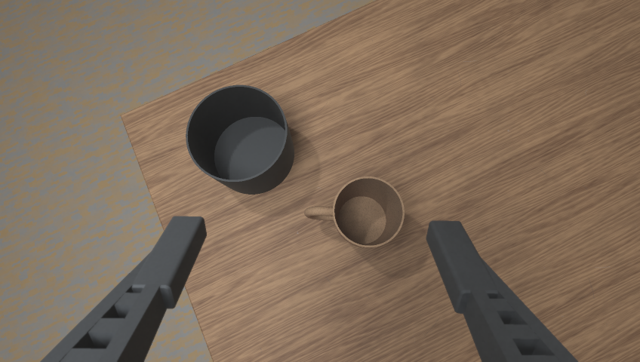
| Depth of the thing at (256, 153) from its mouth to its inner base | 84 millimeters |
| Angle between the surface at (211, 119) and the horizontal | 89 degrees |
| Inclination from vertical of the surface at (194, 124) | 1 degree |
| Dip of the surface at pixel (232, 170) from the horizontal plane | 0 degrees |
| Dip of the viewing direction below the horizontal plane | 78 degrees |
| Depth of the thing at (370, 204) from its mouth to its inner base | 86 millimeters |
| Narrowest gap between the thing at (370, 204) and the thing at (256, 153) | 55 millimeters |
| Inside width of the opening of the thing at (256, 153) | 108 millimeters |
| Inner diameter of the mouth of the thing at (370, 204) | 70 millimeters |
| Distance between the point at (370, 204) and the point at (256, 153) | 163 millimeters |
